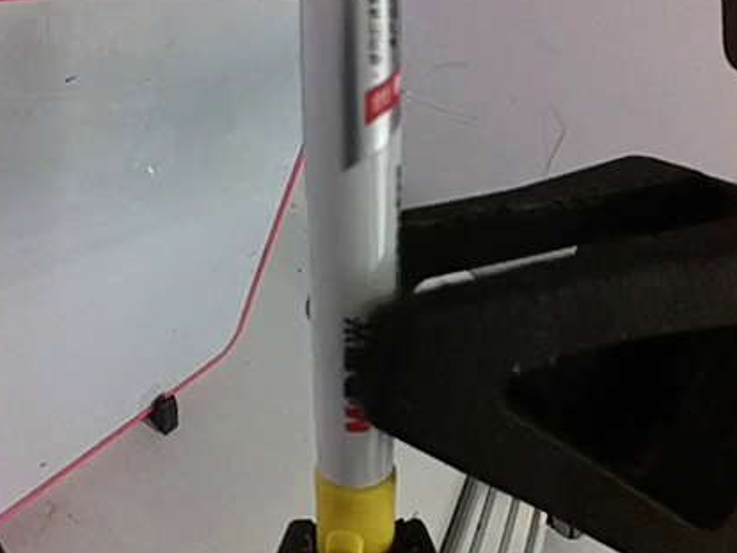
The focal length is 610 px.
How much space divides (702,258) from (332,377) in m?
0.048

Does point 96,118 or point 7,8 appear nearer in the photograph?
point 7,8

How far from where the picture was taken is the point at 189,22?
0.663 ft

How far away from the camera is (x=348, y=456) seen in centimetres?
7.1

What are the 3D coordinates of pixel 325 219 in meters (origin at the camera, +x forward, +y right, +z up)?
(0.060, -0.004, 0.006)

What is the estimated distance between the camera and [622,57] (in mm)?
629

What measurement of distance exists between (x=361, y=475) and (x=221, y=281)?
1.019 feet

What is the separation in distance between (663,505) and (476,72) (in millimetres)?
685

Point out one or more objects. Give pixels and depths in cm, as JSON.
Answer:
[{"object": "whiteboard", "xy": [39, 262], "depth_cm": 20.6}, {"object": "silver marker", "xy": [354, 82], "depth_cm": 5.5}]

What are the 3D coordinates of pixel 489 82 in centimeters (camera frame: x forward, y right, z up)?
(69.7, 14.7, 23.3)

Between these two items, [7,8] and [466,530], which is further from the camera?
[466,530]

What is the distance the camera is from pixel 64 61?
0.162 meters

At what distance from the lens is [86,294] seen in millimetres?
246

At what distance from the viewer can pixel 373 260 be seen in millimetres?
62

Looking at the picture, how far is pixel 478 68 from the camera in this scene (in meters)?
0.694

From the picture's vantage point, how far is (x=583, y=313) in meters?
0.066

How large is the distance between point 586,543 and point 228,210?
510mm

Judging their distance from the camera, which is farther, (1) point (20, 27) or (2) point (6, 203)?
(2) point (6, 203)
